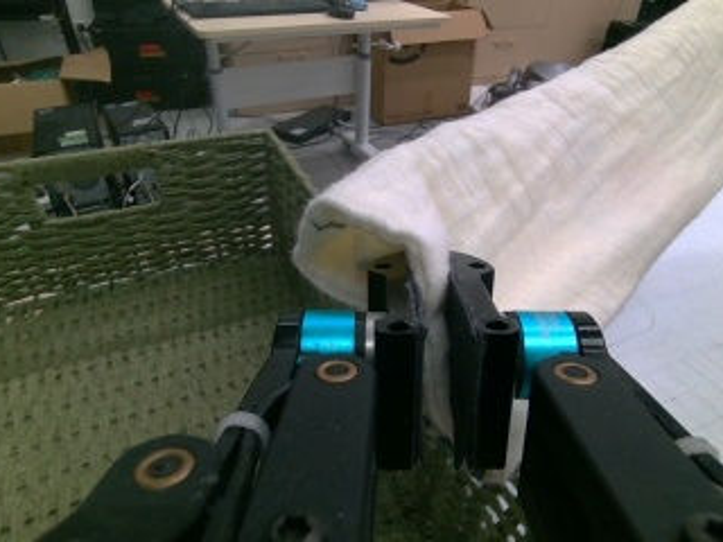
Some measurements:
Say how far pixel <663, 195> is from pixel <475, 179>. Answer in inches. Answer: About 3.6 in.
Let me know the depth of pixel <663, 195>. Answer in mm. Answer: About 190 mm.
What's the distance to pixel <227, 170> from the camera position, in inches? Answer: About 15.5 in.
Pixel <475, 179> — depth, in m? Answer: About 0.155 m.
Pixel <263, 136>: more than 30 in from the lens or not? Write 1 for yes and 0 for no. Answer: 0
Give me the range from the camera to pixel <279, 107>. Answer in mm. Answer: About 2570 mm.
